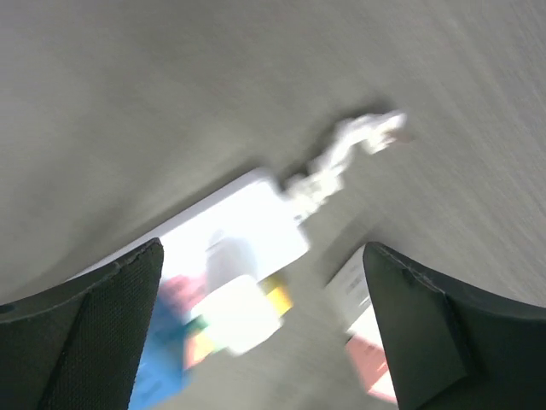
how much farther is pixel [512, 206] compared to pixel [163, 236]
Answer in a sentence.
It's 7.8 centimeters deeper.

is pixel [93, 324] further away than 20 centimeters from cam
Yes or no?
No

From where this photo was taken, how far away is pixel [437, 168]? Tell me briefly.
Close to 29.1 centimeters.

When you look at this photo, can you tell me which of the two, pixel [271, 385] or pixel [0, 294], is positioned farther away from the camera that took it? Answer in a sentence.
It would be pixel [271, 385].

